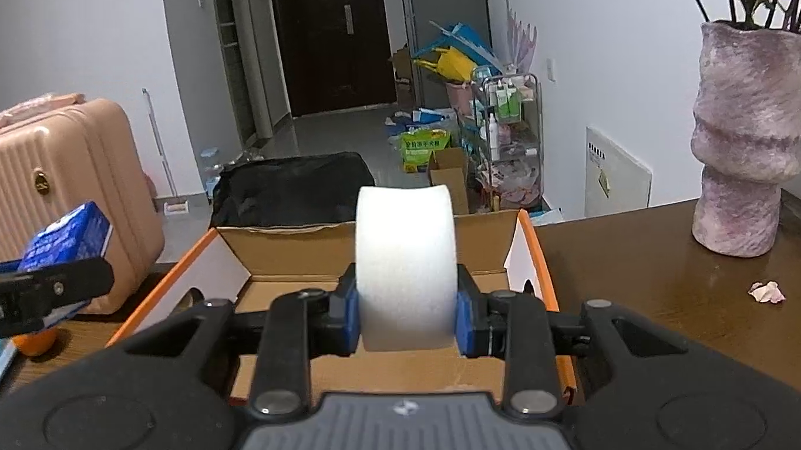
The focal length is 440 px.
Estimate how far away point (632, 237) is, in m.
0.45
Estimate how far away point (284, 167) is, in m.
1.22
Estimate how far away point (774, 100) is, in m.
0.29
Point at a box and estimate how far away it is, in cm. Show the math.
Pixel: (447, 164)
Edges: (430, 181), (466, 180)
Apparent size = √((466 - 430)² + (181 - 180)²) = 36 px
True size ≈ 17.0 cm
Depth = focal length · true size / apparent size = 440 · 17.0 / 36 = 207.8 cm
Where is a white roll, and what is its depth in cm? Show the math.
Pixel: (404, 230)
Edges: (403, 189), (409, 349)
Apparent size = √((409 - 403)² + (349 - 189)²) = 160 px
True size ≈ 4.8 cm
Depth = focal length · true size / apparent size = 440 · 4.8 / 160 = 13.2 cm
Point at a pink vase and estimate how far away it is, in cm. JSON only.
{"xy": [750, 117], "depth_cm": 31.1}
